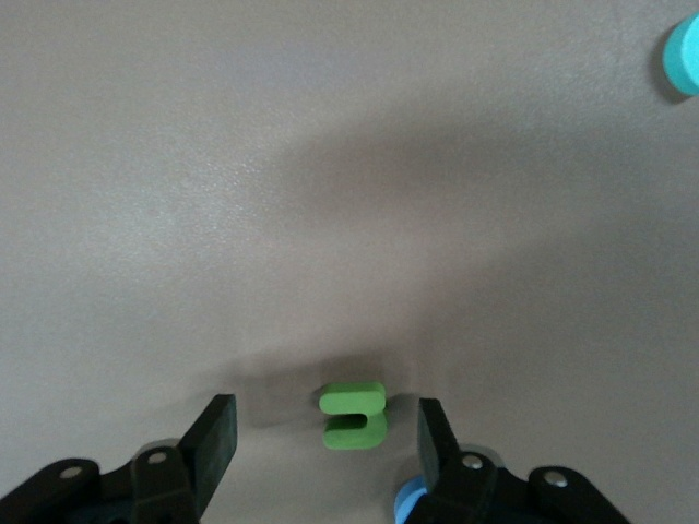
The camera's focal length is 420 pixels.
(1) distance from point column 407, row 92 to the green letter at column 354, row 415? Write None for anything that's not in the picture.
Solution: Somewhere around 12 centimetres.
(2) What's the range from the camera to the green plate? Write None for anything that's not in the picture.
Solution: None
